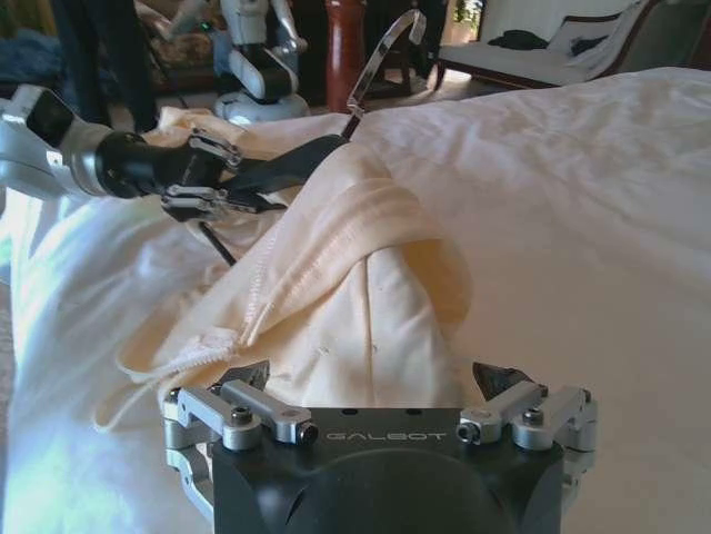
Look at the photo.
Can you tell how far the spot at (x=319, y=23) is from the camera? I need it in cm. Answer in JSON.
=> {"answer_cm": 309.6}
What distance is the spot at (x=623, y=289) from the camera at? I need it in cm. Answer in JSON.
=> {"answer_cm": 42.4}
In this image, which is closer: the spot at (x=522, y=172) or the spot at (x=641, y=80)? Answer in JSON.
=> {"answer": "spot at (x=522, y=172)"}
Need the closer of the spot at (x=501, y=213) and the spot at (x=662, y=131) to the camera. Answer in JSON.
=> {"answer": "spot at (x=501, y=213)"}
